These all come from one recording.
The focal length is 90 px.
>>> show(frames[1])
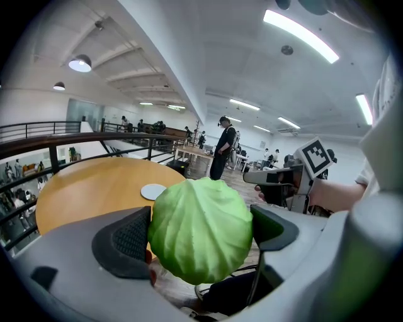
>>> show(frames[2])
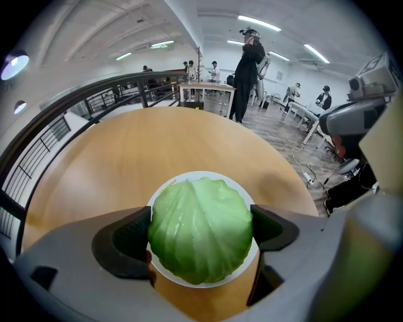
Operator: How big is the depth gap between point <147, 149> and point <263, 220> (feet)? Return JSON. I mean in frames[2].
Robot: {"estimate_ft": 0.4}
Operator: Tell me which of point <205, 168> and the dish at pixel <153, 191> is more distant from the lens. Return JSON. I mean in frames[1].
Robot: {"estimate": "point <205, 168>"}
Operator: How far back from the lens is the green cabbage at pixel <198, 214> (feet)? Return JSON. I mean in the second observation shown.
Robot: {"estimate_ft": 0.2}
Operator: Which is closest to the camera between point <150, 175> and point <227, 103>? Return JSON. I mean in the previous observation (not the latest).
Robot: {"estimate": "point <150, 175>"}
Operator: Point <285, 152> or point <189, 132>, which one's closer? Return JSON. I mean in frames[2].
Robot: {"estimate": "point <189, 132>"}
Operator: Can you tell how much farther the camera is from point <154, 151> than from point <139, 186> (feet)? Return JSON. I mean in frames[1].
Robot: {"estimate_ft": 12.0}
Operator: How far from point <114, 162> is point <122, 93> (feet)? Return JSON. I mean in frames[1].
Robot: {"estimate_ft": 24.5}
